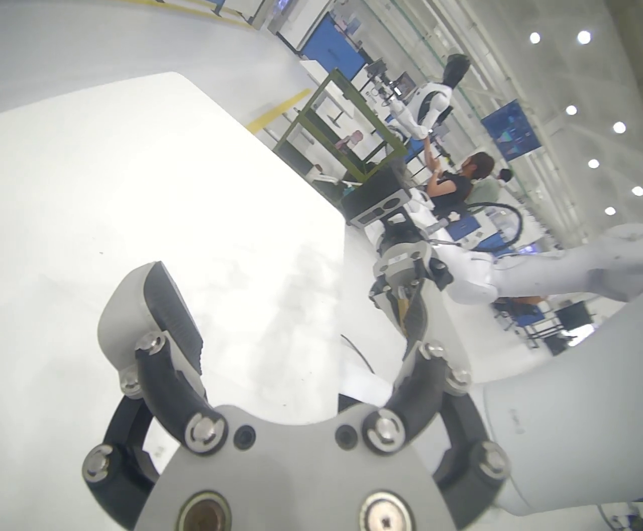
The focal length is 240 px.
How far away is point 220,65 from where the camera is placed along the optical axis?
93.36 inches

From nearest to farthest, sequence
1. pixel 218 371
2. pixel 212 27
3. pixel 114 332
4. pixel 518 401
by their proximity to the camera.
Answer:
pixel 114 332
pixel 218 371
pixel 518 401
pixel 212 27

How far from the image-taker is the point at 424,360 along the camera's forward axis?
8.1 centimetres

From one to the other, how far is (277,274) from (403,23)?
5.725m

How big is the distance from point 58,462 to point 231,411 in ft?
0.733

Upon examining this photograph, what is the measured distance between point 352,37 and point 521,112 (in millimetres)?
3338

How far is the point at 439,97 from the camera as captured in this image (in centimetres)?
189.1

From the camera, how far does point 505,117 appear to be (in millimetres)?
4098

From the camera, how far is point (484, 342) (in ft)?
10.194

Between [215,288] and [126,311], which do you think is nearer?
[126,311]

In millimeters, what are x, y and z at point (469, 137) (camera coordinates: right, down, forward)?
(3251, -2564, 4525)

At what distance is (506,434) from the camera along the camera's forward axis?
1.155 ft

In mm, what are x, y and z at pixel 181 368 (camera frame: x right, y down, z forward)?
(-39, 32, 76)

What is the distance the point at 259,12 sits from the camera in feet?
12.068

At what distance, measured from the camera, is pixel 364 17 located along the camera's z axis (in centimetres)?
394.8

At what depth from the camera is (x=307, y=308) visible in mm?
441

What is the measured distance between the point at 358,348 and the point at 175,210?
4.462ft

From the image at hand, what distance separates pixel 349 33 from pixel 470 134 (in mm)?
2968

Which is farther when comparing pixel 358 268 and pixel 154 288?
pixel 358 268

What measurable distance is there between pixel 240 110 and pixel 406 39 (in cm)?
402.9

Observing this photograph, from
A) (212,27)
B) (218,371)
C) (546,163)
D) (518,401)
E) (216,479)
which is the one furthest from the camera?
(546,163)

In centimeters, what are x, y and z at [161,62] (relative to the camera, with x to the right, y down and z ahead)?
(-109.0, -156.8, 171.1)

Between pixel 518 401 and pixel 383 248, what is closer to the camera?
pixel 383 248
